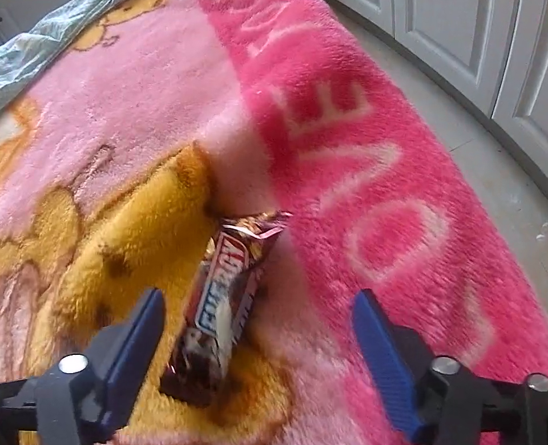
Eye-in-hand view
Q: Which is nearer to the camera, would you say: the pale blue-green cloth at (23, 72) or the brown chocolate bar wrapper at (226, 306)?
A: brown chocolate bar wrapper
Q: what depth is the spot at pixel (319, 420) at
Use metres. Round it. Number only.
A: 0.11
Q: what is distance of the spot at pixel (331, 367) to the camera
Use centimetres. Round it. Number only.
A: 12
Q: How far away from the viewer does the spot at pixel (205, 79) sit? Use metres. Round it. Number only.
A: 0.21
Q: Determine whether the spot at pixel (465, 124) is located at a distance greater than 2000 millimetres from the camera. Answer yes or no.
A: no
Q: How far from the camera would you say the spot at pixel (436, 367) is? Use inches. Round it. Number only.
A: 3
